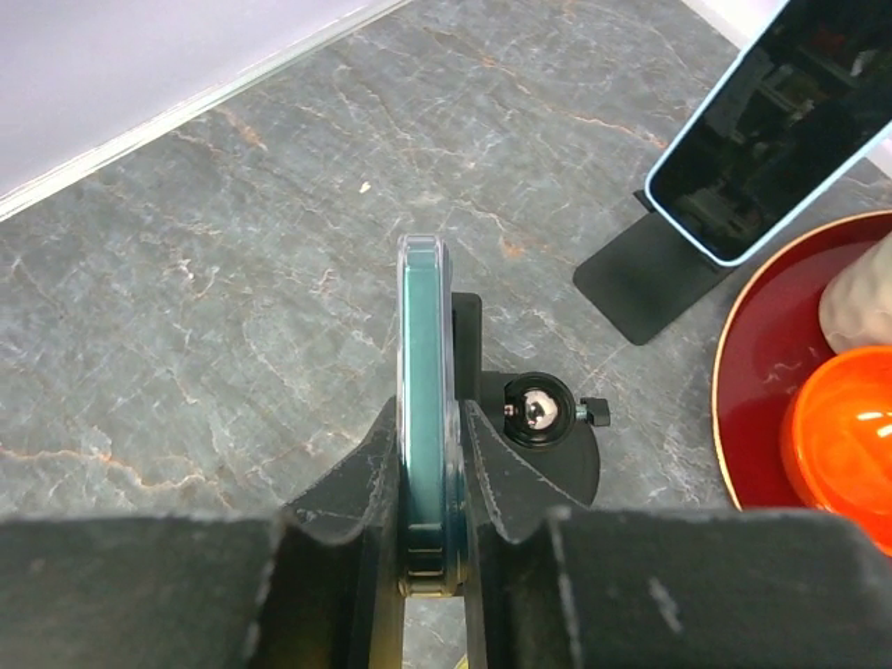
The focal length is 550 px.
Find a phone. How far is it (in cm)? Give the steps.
Position in the image: (800, 108)
Edges: (729, 69), (847, 169)
Size in the image = √((847 − 729)² + (169 − 69)²) = 155 px
Actual size ≈ 7.4 cm
Depth = focal length × actual size ÷ size in the image = 550 × 7.4 ÷ 155 = 26.3 cm
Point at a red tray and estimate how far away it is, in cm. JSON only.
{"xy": [772, 344], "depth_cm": 35.6}
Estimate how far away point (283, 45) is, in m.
0.484
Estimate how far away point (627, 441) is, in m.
0.348
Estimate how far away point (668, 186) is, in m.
0.318
